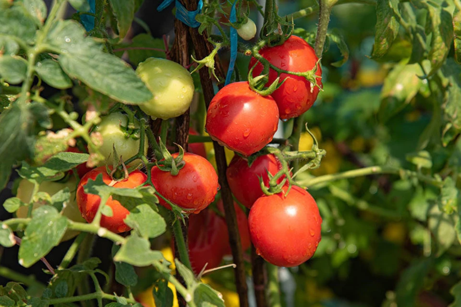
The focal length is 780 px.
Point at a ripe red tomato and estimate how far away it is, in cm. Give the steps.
Position in the image: (293, 84)
Edges: (285, 41), (298, 115)
Apparent span = √((298 - 285)² + (115 - 41)²) = 75 px
Real span ≈ 6.0 cm
Depth = focal length × real span / apparent span = 780 × 6.0 / 75 = 62.4 cm
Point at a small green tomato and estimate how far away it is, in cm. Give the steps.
Position in the image: (165, 88)
Edges: (154, 57), (176, 116)
Apparent span = √((176 - 154)² + (116 - 57)²) = 63 px
Real span ≈ 4.7 cm
Depth = focal length × real span / apparent span = 780 × 4.7 / 63 = 58.2 cm
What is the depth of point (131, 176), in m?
0.57
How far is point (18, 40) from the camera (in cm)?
48.4
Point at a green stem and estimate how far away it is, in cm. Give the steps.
Position in the image: (370, 171)
Edges: (297, 182), (440, 180)
Apparent span = √((440 - 297)² + (182 - 180)²) = 143 px
Real span ≈ 14.3 cm
Depth = focal length × real span / apparent span = 780 × 14.3 / 143 = 78.0 cm
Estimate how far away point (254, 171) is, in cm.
64.4
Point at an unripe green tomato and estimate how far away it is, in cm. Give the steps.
Position in the image: (51, 191)
Edges: (18, 186), (84, 219)
Apparent span = √((84 - 18)² + (219 - 186)²) = 74 px
Real span ≈ 6.3 cm
Depth = focal length × real span / apparent span = 780 × 6.3 / 74 = 66.4 cm
